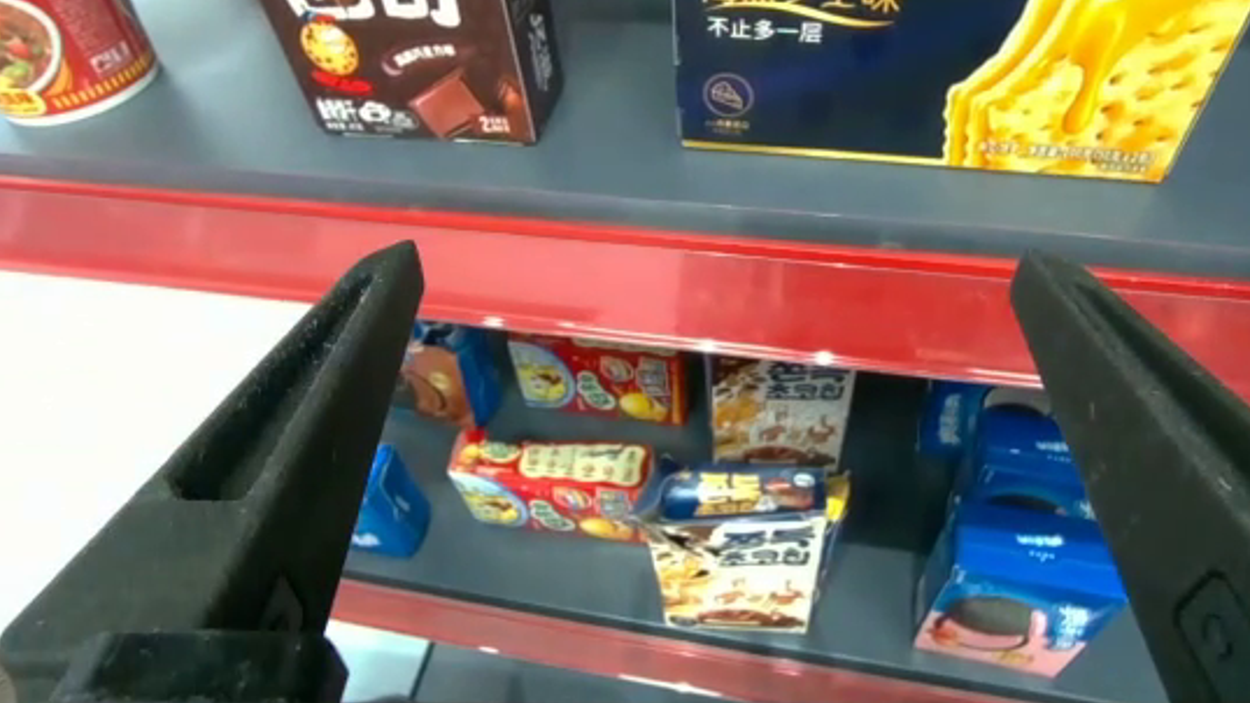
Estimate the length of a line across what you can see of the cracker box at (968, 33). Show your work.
Actual size ≈ 15.5 cm
Endpoints: (678, 33), (1239, 33)
Size in the image = 1239 − 678 = 561 px
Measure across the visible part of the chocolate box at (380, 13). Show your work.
Actual size ≈ 9.5 cm
Endpoints: (266, 13), (548, 13)
Size in the image = 548 − 266 = 282 px
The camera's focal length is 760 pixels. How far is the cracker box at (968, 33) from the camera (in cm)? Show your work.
Distance = focal length × actual size / size in the image = 760 × 15.5 / 561 = 21.0 cm
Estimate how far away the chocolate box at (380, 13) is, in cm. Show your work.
Distance = focal length × actual size / size in the image = 760 × 9.5 / 282 = 25.6 cm
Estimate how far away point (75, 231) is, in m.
0.30
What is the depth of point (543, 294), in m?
0.26
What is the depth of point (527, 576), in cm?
56.9
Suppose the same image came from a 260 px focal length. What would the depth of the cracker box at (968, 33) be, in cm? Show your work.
Distance = focal length × actual size / size in the image = 260 × 15.5 / 561 = 7.2 cm
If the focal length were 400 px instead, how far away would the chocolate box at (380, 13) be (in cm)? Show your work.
Distance = focal length × actual size / size in the image = 400 × 9.5 / 282 = 13.5 cm
